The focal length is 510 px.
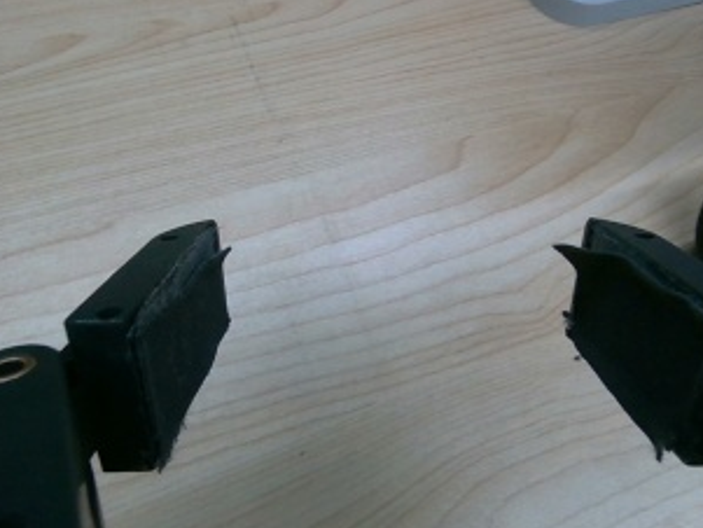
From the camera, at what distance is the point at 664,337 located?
7.9 cm

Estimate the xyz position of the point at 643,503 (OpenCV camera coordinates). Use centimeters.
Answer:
(8.4, 6.9, 14.2)

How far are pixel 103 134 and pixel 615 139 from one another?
201 mm

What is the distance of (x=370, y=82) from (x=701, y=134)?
0.475 feet

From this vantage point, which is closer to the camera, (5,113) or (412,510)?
(412,510)

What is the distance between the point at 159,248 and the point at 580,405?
13.0cm

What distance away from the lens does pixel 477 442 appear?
5.75 inches

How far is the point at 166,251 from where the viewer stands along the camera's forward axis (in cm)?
9.3

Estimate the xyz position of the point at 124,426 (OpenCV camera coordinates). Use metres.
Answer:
(-0.034, 0.024, 0.076)

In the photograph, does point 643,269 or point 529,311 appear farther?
point 529,311

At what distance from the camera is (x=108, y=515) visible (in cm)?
13.0

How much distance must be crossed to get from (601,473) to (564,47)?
0.18 meters

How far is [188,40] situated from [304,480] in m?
0.18

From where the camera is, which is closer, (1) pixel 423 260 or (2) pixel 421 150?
(1) pixel 423 260

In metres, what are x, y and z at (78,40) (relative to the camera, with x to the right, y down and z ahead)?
(-0.111, -0.090, 0.206)

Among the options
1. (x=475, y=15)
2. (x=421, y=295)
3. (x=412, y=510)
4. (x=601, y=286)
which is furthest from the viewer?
(x=475, y=15)

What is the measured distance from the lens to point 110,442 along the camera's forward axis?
7.7 centimetres

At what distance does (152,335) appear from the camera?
3.00 inches

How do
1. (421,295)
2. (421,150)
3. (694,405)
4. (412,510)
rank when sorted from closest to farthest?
1. (694,405)
2. (412,510)
3. (421,295)
4. (421,150)

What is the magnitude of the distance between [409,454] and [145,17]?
20.3 centimetres

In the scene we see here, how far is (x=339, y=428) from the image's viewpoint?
14.5cm

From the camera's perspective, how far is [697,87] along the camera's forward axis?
22.6cm

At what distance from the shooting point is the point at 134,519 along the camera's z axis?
130mm
